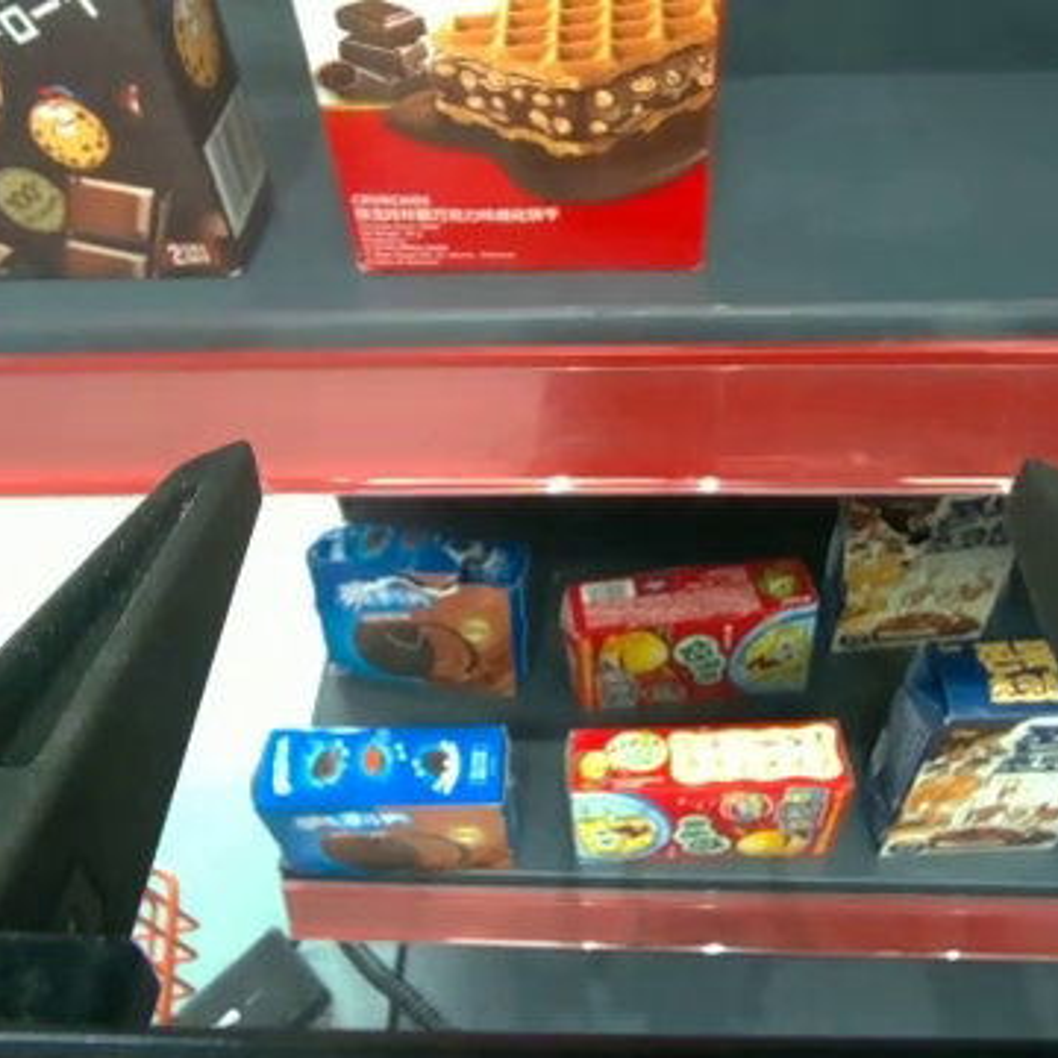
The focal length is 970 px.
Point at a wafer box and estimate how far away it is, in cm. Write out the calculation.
Position in the image: (512, 107)
Edge pixels: (330, 135), (709, 135)
Size in pixels = 709 − 330 = 379 px
Physical size ≈ 9.3 cm
Distance from the camera = focal length × physical size ÷ size in pixels = 970 × 9.3 ÷ 379 = 23.8 cm
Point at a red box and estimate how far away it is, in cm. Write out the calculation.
Position in the image: (736, 789)
Edge pixels: (572, 798), (851, 787)
Size in pixels = √((851 − 572)² + (798 − 787)²) = 279 px
Physical size ≈ 14.5 cm
Distance from the camera = focal length × physical size ÷ size in pixels = 970 × 14.5 ÷ 279 = 50.4 cm
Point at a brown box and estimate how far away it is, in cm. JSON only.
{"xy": [48, 113], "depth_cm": 23.4}
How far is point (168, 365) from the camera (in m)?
0.252
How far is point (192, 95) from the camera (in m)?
0.238
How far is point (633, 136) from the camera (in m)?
0.234
